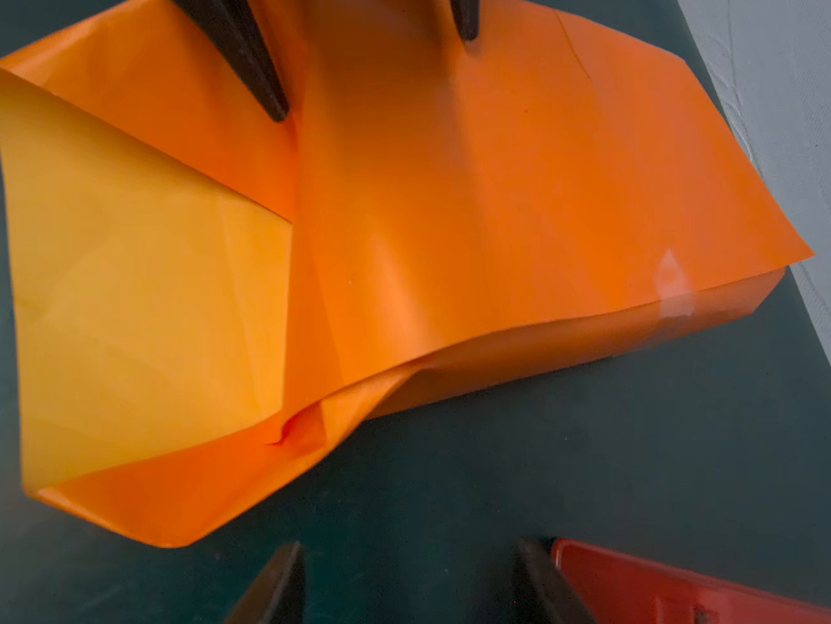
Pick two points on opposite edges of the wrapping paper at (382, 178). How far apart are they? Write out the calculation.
True size ~ 27.1 cm
Endpoints: (16, 329), (676, 57)
Size in the image = sqrt((676 - 16)**2 + (329 - 57)**2) = 714 px
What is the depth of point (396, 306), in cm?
10.5
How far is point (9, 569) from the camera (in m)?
0.120
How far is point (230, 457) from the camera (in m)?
0.144
